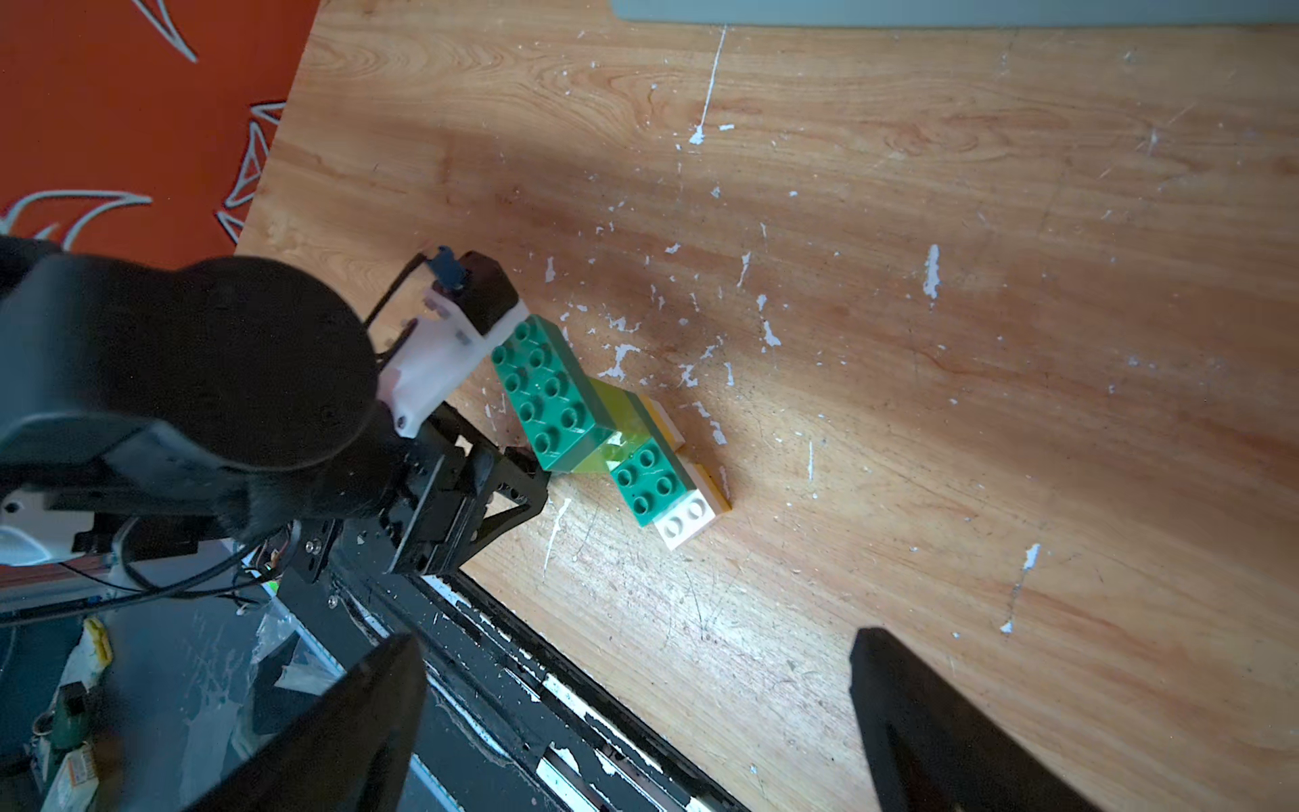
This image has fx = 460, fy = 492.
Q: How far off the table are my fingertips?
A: 0.187 meters
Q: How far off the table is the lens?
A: 0.280 meters
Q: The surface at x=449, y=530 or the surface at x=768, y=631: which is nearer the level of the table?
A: the surface at x=768, y=631
